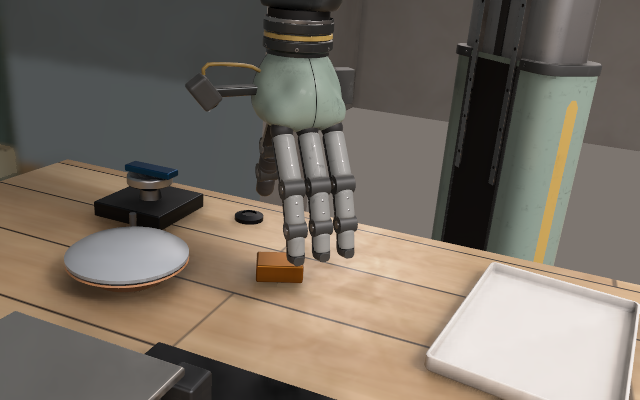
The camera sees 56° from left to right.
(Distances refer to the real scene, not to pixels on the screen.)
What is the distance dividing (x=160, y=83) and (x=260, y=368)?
80.0 centimetres

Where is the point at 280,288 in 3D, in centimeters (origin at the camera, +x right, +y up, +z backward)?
(-3.7, -8.3, -56.1)

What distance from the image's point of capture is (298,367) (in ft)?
1.480

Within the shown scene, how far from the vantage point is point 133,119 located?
1070 millimetres

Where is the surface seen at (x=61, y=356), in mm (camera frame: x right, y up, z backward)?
(-149, -90, -346)

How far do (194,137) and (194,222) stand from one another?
612mm

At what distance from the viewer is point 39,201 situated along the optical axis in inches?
28.13

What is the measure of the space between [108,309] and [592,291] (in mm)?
446

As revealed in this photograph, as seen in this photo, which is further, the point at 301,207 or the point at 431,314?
the point at 431,314

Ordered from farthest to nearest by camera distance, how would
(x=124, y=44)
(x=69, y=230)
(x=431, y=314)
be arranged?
(x=124, y=44) → (x=69, y=230) → (x=431, y=314)

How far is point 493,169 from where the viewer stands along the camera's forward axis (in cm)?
92.9

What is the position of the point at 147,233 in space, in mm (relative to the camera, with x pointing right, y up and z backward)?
(-164, -32, -568)

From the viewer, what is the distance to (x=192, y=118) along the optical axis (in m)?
1.247

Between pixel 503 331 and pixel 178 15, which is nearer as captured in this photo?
pixel 503 331

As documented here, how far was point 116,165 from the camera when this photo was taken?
1.051 m

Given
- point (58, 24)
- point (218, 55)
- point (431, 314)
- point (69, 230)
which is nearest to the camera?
point (431, 314)

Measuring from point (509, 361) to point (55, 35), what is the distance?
75.9 cm

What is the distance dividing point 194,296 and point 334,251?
17.1 cm

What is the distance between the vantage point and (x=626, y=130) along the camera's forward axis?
430.1 centimetres

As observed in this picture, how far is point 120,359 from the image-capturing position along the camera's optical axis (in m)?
0.347

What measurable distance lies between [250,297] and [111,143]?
1.962 feet

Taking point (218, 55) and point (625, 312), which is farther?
point (218, 55)

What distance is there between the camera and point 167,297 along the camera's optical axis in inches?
20.93
